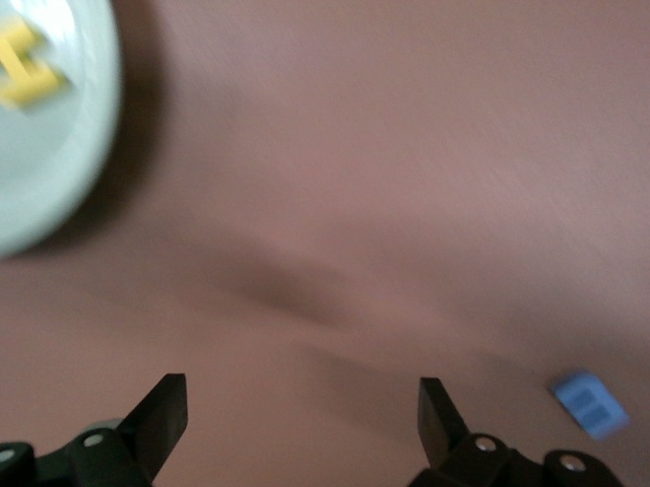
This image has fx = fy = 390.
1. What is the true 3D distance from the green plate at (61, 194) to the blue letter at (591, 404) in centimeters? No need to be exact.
Roughly 30 cm.
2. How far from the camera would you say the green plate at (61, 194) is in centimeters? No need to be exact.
Estimated at 19 cm.
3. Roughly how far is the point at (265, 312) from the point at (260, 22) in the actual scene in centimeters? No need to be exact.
Around 15 cm, point to point.
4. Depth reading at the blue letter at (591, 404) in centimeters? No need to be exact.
The camera is 22 cm from the blue letter at (591, 404).
